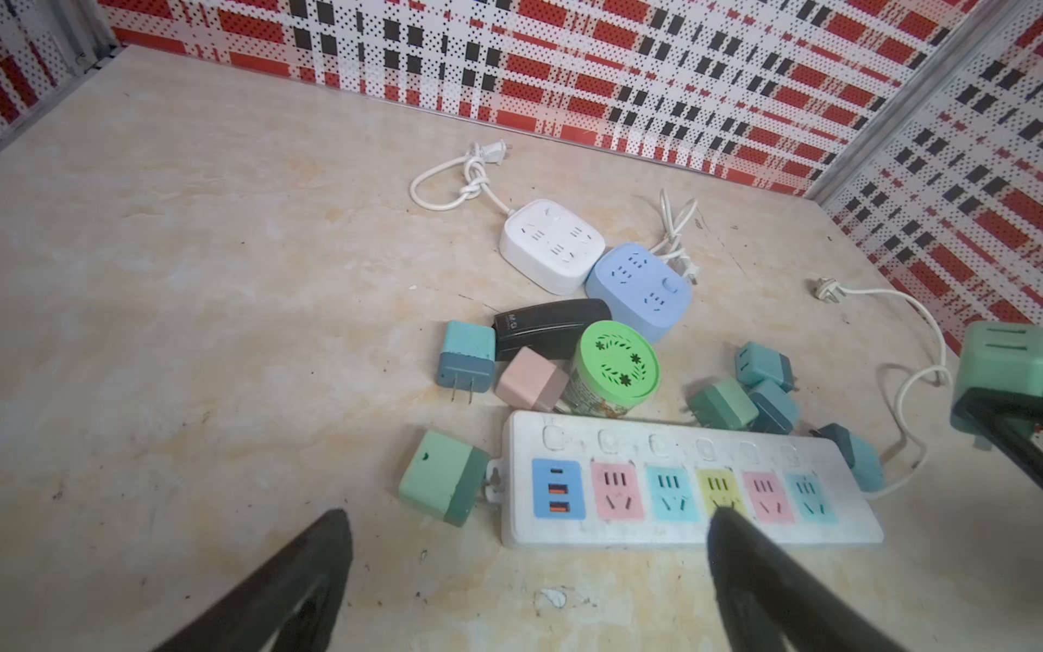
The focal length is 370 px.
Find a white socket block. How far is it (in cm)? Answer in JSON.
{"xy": [552, 245], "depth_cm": 37.8}
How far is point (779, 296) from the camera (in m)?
0.504
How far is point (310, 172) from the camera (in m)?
0.384
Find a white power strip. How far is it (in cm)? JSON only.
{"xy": [603, 483], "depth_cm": 24.6}
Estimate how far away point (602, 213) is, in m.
0.498
